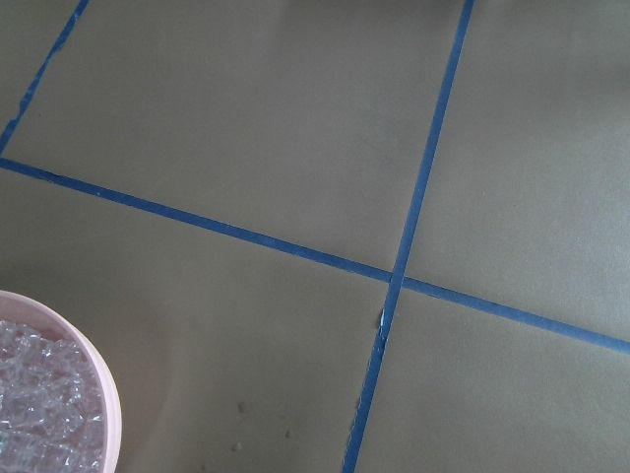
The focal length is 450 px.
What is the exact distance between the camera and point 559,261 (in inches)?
16.55

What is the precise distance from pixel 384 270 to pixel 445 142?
147 mm

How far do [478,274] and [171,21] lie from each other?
41.1 cm

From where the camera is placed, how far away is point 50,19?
488mm

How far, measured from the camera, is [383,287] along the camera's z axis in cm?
40.9

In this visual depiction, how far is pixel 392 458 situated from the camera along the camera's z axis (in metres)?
0.368

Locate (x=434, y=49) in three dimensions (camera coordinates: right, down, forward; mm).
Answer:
(127, -198, 487)

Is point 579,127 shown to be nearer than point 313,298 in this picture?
No

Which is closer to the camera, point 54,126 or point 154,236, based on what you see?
point 154,236

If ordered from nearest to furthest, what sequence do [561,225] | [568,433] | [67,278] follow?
[568,433], [67,278], [561,225]

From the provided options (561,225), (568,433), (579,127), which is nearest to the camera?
(568,433)

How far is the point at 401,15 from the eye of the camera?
500 mm

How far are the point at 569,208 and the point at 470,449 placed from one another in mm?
241

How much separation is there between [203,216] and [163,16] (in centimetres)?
23.7

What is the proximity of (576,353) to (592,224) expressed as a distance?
124 millimetres

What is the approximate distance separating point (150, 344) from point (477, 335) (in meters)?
0.284

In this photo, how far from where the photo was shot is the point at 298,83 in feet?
1.544

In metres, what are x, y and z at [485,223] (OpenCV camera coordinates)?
(0.160, -0.011, 0.430)

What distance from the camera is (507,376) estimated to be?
38.9 centimetres

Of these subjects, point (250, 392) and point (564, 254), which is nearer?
point (250, 392)

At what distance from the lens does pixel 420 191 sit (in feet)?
1.435

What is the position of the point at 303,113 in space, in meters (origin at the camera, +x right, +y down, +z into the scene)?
(-0.013, -0.122, 0.460)

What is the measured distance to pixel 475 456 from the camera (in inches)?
14.58
